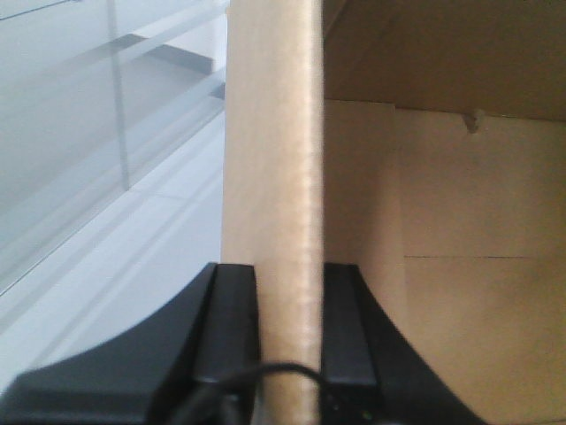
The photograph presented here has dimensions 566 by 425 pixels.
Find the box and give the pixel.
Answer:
(270, 177)

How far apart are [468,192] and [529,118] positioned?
10.1 centimetres

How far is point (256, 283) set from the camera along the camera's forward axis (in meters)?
0.103

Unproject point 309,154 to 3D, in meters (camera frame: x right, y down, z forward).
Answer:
(0.008, -0.008, 0.090)

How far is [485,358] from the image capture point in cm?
33.7

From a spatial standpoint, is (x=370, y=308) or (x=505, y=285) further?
(x=505, y=285)

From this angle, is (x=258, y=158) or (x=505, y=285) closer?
(x=258, y=158)

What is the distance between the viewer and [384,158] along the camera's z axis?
359 millimetres

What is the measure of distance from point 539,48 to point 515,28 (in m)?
0.037

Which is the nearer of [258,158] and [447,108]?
[258,158]

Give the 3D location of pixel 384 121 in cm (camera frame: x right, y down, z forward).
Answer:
(9.4, -5.9, 36.5)

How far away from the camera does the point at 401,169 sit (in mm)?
364

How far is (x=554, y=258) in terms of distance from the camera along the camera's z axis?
378 millimetres

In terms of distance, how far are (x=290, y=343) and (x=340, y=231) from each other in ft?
0.829

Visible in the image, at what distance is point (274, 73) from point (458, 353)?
0.306 m

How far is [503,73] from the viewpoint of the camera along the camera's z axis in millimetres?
330

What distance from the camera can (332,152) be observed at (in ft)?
1.138

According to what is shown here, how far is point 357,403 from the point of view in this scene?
7.0 centimetres
